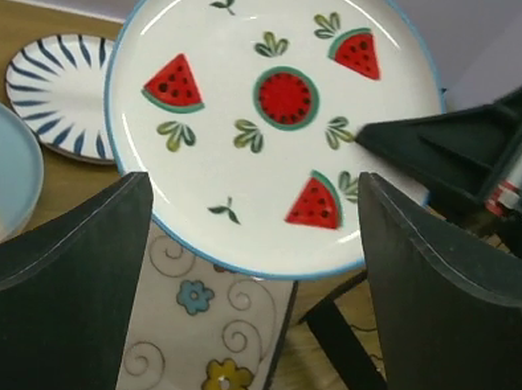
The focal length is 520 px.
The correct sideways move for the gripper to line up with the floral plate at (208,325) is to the left.
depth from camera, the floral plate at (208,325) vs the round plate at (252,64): farther
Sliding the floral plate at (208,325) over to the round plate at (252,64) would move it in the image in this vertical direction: up.
